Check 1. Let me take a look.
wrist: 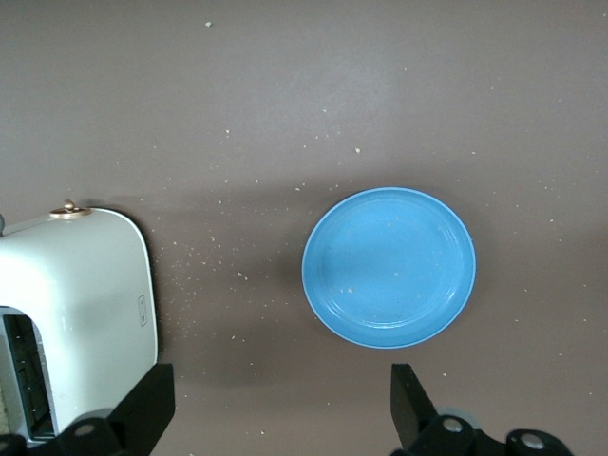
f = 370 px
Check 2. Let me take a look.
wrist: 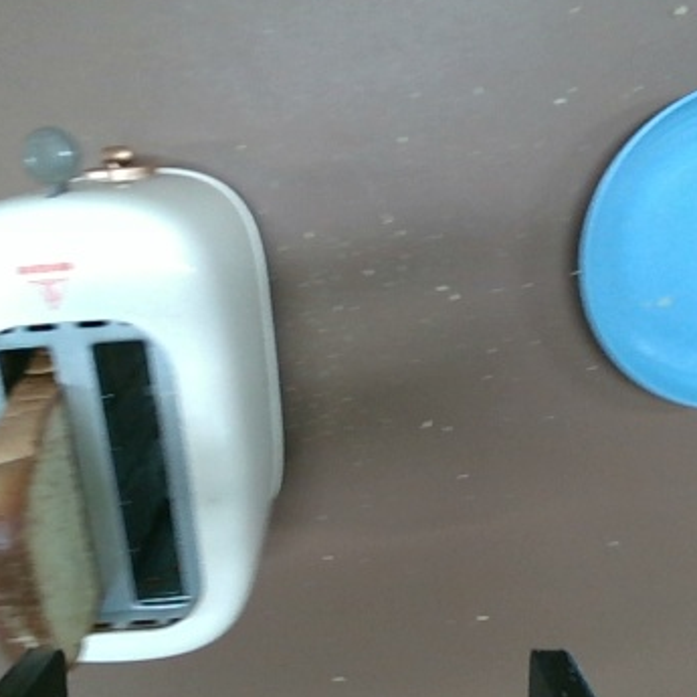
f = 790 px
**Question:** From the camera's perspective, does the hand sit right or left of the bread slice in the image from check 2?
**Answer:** right

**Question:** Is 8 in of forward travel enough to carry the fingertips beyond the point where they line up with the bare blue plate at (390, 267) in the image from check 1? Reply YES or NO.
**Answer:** NO.

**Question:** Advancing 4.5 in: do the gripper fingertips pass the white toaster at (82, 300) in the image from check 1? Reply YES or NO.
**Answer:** NO.

